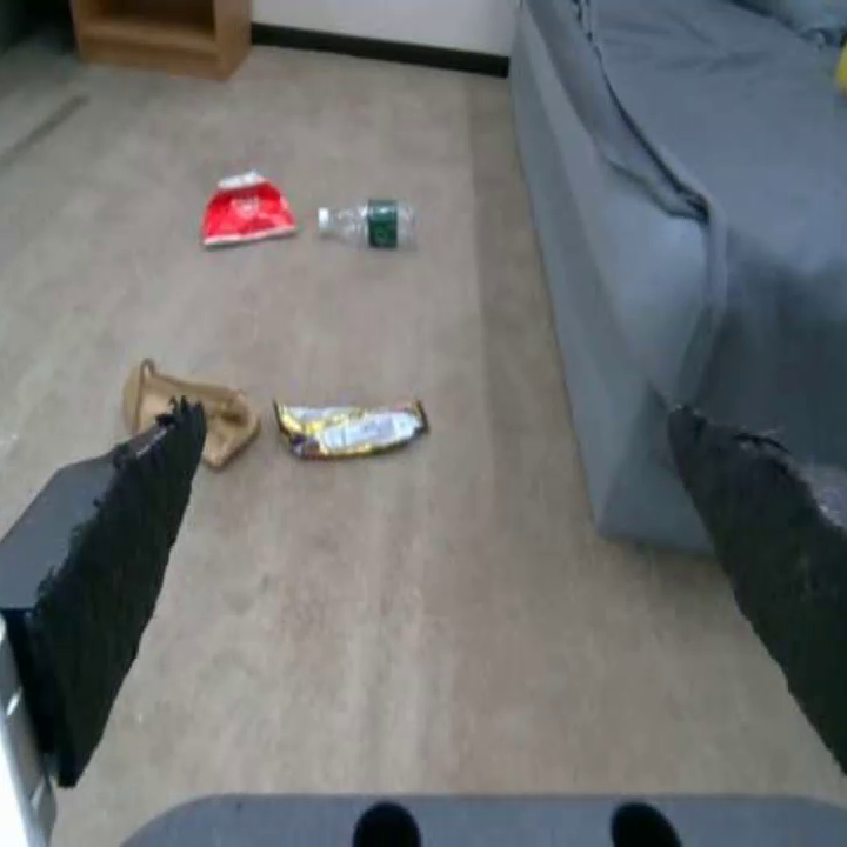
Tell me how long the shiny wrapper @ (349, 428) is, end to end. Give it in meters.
0.191
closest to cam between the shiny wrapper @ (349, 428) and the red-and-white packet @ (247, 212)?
shiny wrapper
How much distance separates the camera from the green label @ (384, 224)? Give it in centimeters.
104.4
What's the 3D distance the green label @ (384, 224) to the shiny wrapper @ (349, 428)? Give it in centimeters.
41.0
